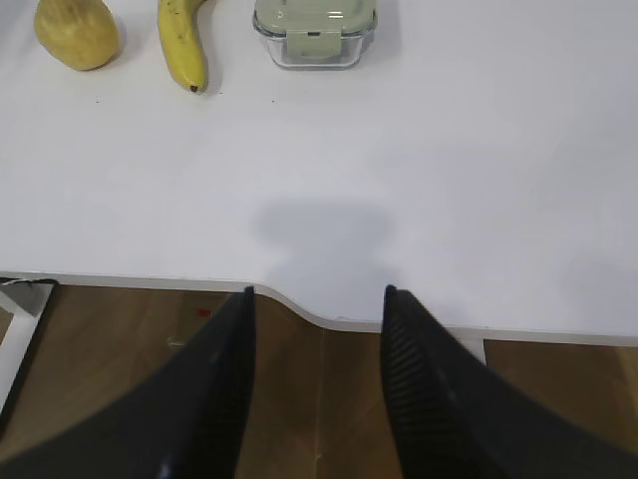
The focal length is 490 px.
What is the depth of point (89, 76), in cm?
46.2
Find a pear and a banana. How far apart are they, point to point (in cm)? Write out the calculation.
Pear: at (75, 33), depth ≈ 42.7 cm
Banana: at (182, 45), depth ≈ 43.2 cm
Offset across the image ≈ 9.2 cm
Depth offset = 43.2 - 42.7 = 0.5 cm
Straight-line distance = √(offset across the image² + depth offset²) = √(9.2² + 0.5²) = 9.2 cm
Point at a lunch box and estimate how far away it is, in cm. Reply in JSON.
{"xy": [313, 31], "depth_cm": 40.5}
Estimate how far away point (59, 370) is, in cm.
116.5
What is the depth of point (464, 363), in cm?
8.5
